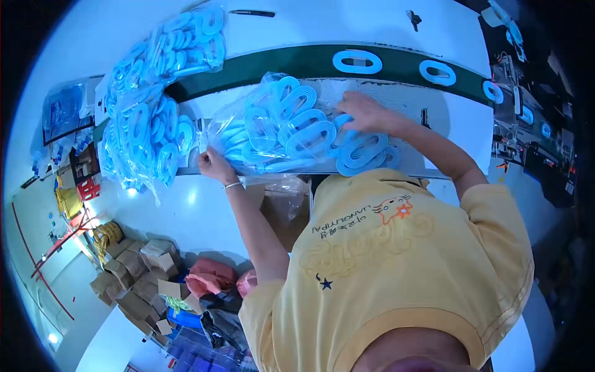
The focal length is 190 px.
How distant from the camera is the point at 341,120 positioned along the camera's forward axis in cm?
40.1

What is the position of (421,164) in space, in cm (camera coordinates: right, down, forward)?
(31.0, -8.0, 40.5)

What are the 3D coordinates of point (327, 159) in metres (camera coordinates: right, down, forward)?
(0.068, -0.085, 0.432)

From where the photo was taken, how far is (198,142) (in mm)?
494

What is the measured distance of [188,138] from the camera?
0.47 metres

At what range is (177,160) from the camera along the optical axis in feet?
1.61

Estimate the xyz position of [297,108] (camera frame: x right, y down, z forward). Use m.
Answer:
(-0.002, -0.195, 0.396)

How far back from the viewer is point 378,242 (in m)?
0.19

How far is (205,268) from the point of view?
6.151 ft

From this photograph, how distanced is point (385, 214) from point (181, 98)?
0.67 metres

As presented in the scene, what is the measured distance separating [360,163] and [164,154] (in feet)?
1.73

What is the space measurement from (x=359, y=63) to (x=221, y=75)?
0.37m

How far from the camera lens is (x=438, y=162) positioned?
290 millimetres

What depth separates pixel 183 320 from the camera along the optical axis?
1799 millimetres

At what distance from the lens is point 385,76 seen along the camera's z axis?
42.3cm
